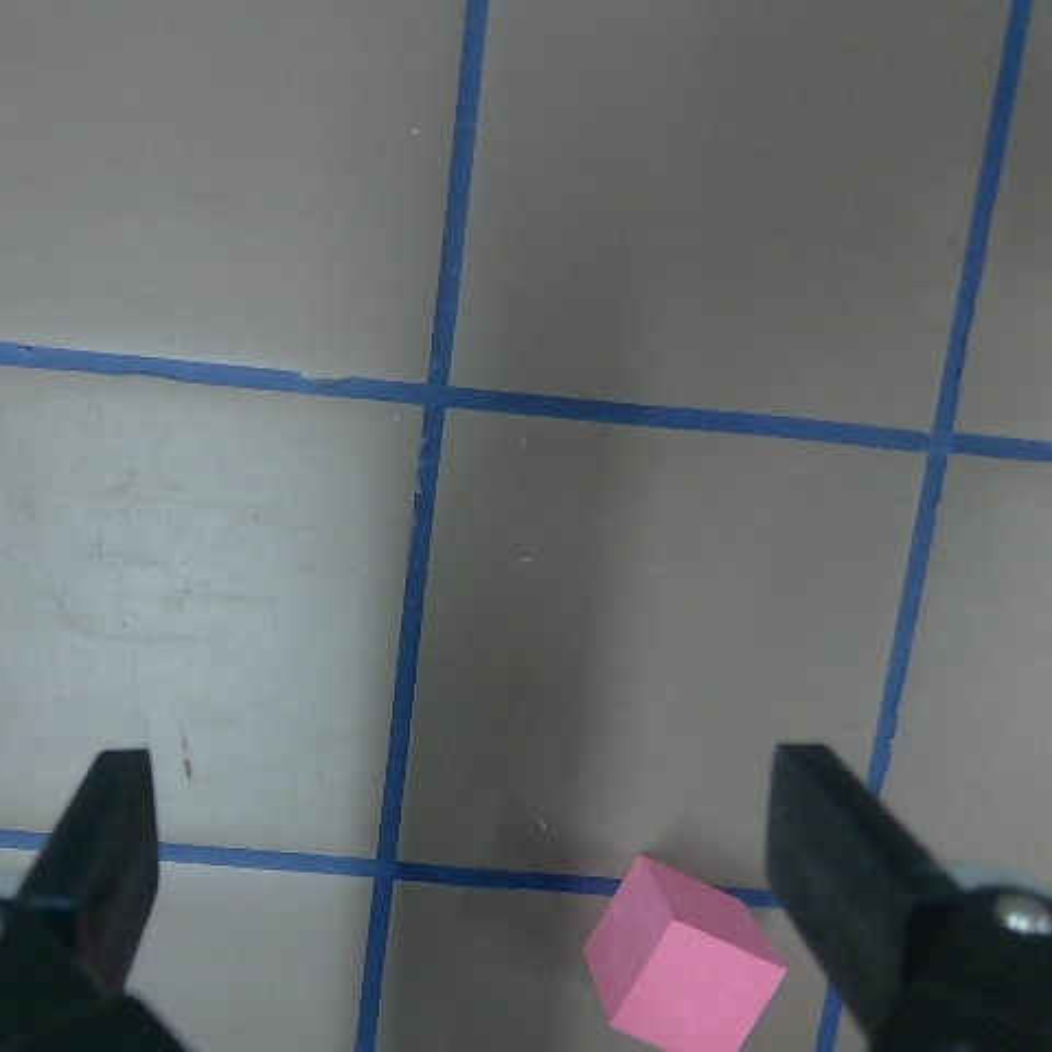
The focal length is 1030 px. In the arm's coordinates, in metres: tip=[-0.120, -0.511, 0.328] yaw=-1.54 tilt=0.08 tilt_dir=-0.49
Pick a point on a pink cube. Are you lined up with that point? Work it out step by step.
Pink cube: at (687, 974)
Spot straight below the gripper: (401, 508)
Offset right in the image: about 0.124 m
Offset up in the image: about -0.209 m
Image right, in the arm's axes = (cos(yaw), sin(yaw)) = (cos(-1.54), sin(-1.54)) = (0.031, -1.000)
Image up, in the arm's axes = (-sin(yaw), cos(yaw)) = (1.000, 0.031)
Move = offset right * image right + offset up * image up = 0.124 * (0.031, -1.000) + (-0.209) * (1.000, 0.031) = (-0.205, -0.130) m
Target = tip + move = (-0.120, -0.511) + (-0.205, -0.130) = (-0.325, -0.641) m
Length of the move = sqrt((-0.205)^2 + (-0.130)^2) = 0.243 m
Lined up (within 0.02 m)? 0.243 >= 0.02, so no
